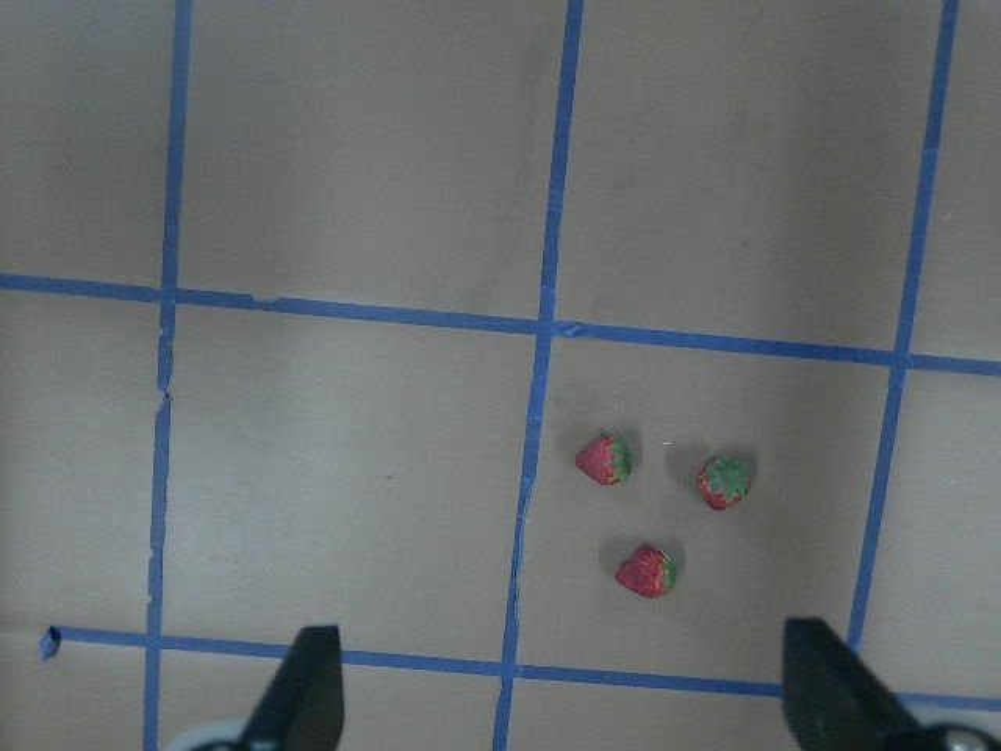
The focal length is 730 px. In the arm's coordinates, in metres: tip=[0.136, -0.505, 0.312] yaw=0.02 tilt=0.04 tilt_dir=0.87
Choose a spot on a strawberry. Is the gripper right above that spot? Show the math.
Strawberry: pixel (602, 460)
Where the gripper would land: (513, 430)
Error right in the image: about 0.056 m
Error up in the image: about -0.017 m
Image right, in the arm's axes = (cos(yaw), sin(yaw)) = (cos(0.02), sin(0.02)) = (1.000, 0.020)
Image up, in the arm's axes = (-sin(yaw), cos(yaw)) = (-0.020, 1.000)
Move = error right * image right + error up * image up = 0.056 * (1.000, 0.020) + (-0.017) * (-0.020, 1.000) = (0.056, -0.016) m
Target = tip + move = (0.136, -0.505) + (0.056, -0.016) = (0.192, -0.521) m
Distance to move = sqrt(0.056^2 + (-0.016)^2) = 0.058 m
Lined up (within 0.02 m)? 0.058 >= 0.02, so no
